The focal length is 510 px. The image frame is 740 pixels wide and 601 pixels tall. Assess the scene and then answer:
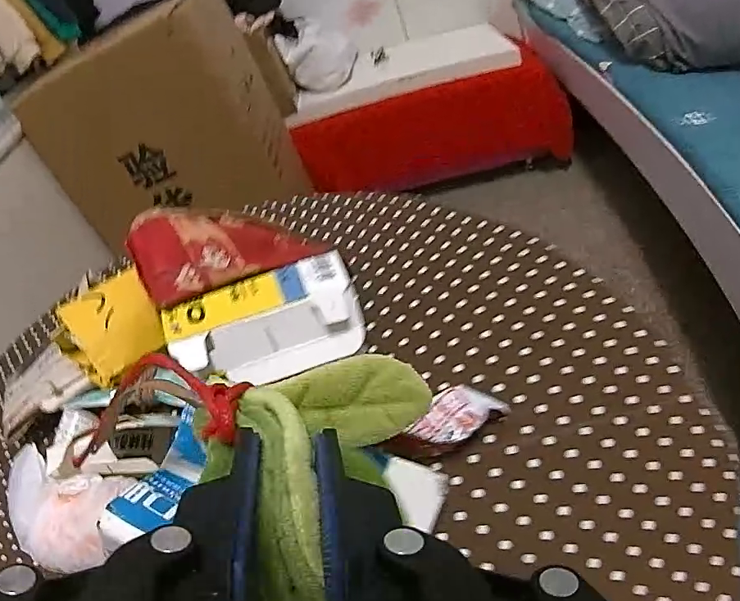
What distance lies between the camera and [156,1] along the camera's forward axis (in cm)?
120.9

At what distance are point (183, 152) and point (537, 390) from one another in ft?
3.068

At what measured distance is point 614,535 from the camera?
0.170 m

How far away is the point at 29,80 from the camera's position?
3.263 ft

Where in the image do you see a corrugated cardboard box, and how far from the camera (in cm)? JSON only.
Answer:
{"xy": [153, 140], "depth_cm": 93.1}

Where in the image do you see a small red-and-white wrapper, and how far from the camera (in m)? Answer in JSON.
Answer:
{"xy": [456, 415], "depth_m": 0.212}

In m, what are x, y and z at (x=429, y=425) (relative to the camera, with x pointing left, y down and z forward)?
(-0.026, 0.052, 0.210)

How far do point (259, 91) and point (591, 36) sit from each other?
0.855 m

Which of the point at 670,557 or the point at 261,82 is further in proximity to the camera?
the point at 261,82

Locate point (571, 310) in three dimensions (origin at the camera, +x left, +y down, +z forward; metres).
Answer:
(-0.106, 0.005, 0.250)

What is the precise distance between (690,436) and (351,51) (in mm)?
1481

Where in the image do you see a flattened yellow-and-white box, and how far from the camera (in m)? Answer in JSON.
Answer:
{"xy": [261, 321], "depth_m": 0.242}

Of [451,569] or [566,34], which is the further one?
[566,34]

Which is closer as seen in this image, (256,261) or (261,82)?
(256,261)

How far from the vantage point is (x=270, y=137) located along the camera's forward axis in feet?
3.560

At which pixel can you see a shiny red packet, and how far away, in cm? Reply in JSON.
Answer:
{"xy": [202, 255], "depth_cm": 26.2}

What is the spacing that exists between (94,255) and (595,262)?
123.5 centimetres

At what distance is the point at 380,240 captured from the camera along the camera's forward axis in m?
0.330

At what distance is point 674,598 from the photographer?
0.468 ft

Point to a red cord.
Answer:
[223,411]

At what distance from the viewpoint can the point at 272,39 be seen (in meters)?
1.262

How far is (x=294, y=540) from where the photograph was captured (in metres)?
0.093

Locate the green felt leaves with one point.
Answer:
(284, 510)
